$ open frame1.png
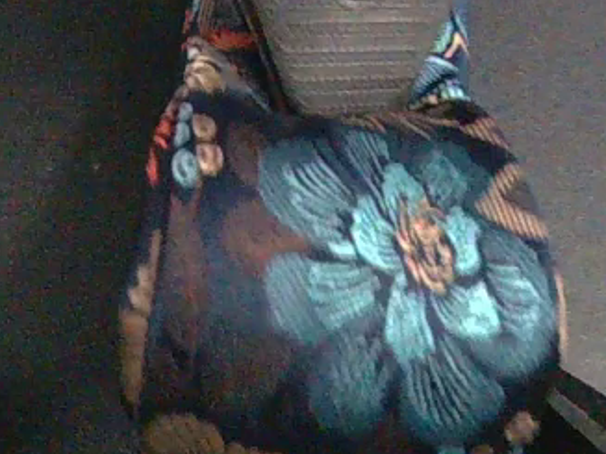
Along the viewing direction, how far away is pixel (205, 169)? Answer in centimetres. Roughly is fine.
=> 7 centimetres
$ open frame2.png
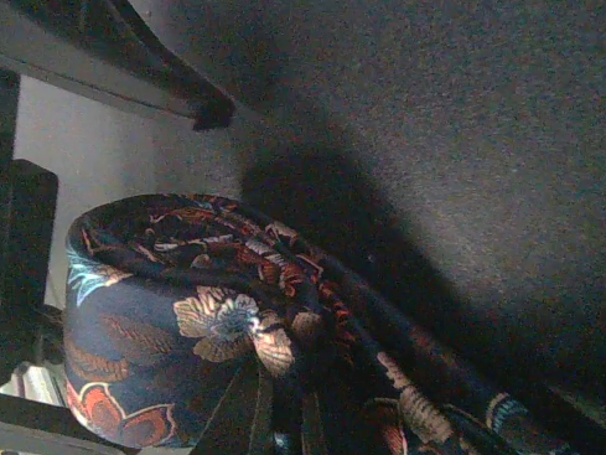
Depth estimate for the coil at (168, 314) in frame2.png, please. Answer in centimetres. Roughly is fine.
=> 8 centimetres
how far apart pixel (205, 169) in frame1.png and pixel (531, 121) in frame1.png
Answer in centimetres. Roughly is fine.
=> 7 centimetres
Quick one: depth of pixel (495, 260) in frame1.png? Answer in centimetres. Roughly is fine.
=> 8 centimetres
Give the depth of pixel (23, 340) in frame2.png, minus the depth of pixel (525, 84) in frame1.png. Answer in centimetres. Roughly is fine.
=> 3 centimetres
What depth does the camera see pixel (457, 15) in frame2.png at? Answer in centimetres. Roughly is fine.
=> 7 centimetres
